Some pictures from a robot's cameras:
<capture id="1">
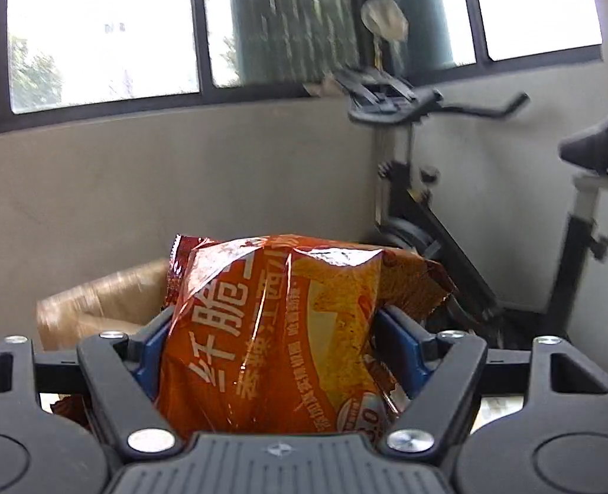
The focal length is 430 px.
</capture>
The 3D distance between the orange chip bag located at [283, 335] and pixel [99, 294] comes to 35cm.
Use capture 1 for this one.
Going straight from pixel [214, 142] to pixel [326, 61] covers 71cm.
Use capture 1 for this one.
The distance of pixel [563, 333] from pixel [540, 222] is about 38cm.
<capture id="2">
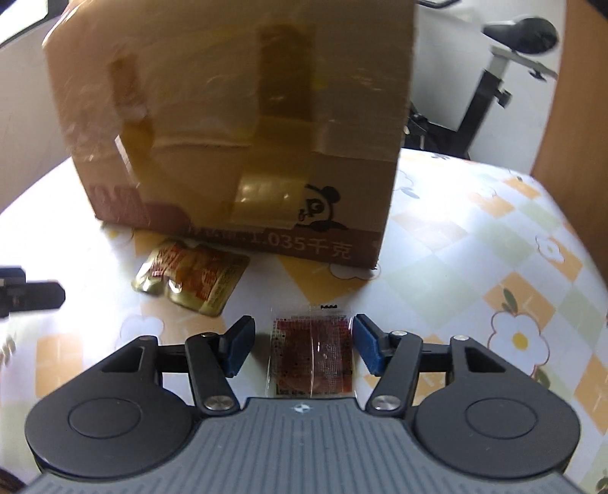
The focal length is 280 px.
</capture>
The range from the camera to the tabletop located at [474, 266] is 20cm.
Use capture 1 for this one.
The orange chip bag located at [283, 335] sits 11cm from the camera.
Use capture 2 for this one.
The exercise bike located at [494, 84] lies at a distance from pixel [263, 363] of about 88cm.
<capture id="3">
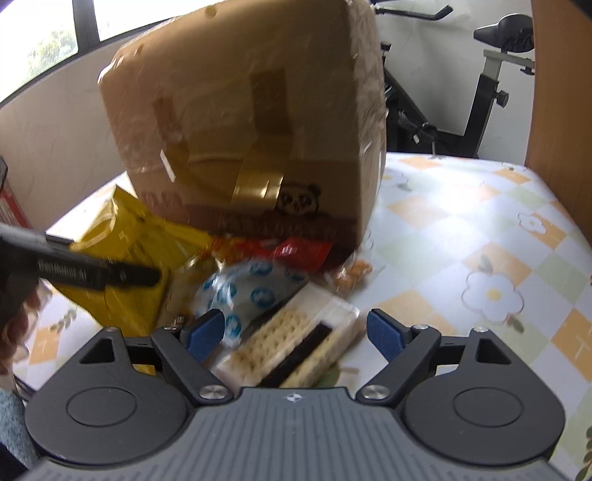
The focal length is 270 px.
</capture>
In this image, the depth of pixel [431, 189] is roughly 31cm.
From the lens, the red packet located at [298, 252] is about 22cm away.
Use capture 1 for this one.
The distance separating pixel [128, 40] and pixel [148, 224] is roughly 65cm.
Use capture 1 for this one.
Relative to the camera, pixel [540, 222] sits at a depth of 114cm.
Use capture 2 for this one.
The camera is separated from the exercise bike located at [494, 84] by 56cm.
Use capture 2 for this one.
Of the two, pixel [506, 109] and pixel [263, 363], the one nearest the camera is pixel [263, 363].
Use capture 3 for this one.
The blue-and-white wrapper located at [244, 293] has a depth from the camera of 18cm.
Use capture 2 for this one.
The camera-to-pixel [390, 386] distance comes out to 6cm.
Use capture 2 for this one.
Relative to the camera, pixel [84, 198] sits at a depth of 31cm.
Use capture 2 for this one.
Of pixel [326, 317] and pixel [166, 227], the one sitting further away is pixel [166, 227].
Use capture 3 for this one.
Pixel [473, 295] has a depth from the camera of 18cm.
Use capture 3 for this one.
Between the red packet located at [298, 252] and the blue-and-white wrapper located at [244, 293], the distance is 6cm.
